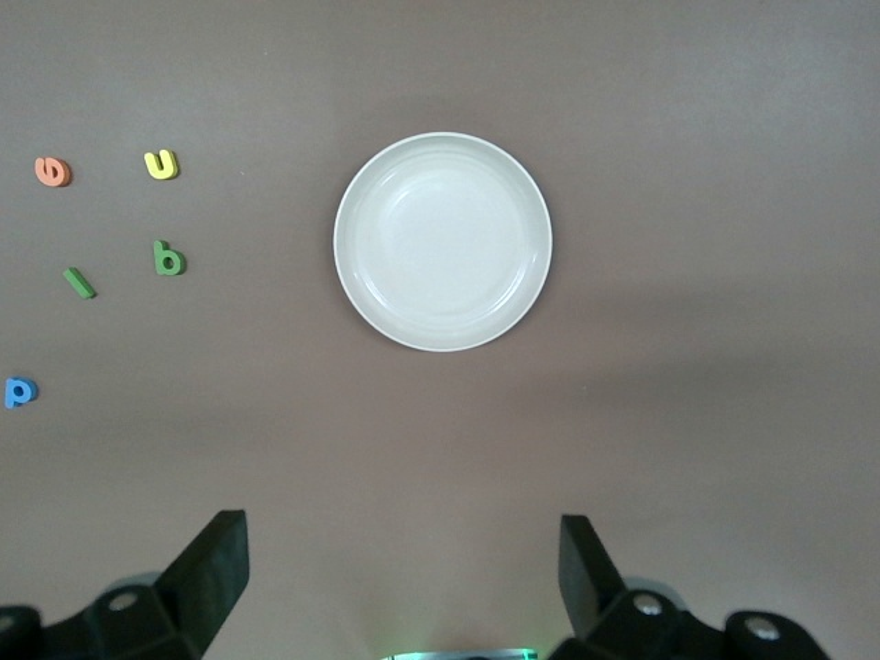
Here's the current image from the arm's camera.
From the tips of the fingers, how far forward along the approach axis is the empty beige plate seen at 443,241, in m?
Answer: Approx. 0.354m.
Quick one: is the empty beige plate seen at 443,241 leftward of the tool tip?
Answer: no
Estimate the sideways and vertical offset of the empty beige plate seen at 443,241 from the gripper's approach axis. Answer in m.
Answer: 0.014m right; 0.105m up.
